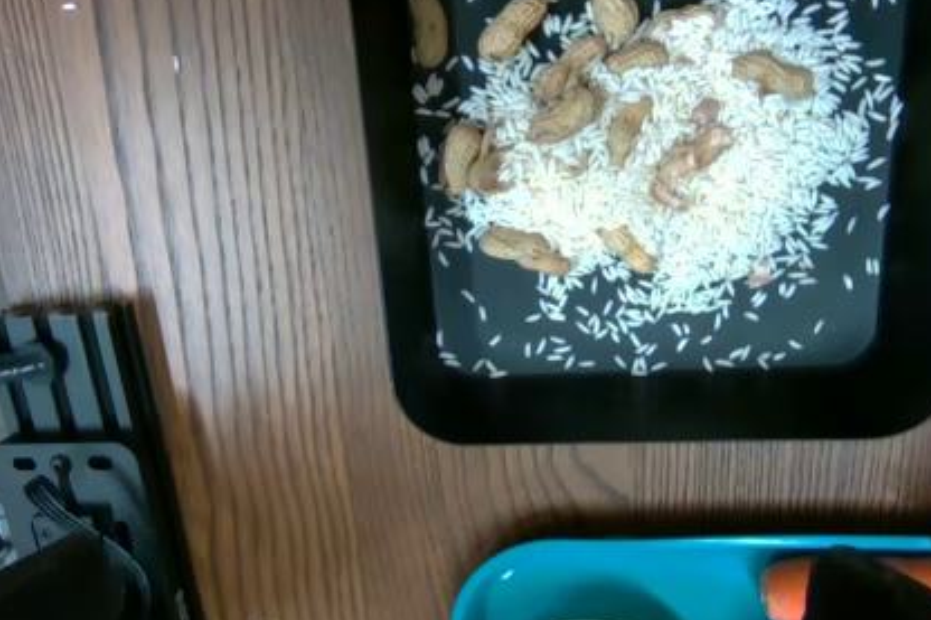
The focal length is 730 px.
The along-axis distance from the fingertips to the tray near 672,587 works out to 15.9 centimetres.
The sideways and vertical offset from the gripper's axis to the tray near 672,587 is 9.1 centimetres right and 17.0 centimetres down.
